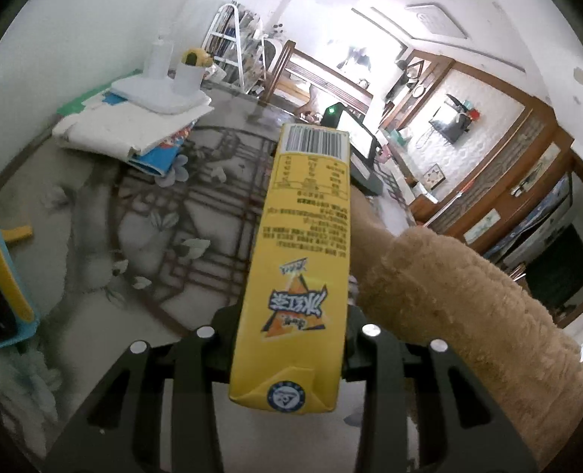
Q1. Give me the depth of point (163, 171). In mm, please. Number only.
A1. 270

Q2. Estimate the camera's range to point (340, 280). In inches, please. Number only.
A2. 3.2

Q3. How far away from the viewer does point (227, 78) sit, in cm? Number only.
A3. 87.9

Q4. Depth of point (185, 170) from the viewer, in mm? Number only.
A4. 309

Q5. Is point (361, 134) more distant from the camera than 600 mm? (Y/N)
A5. N

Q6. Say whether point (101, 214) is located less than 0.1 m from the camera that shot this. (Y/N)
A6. N

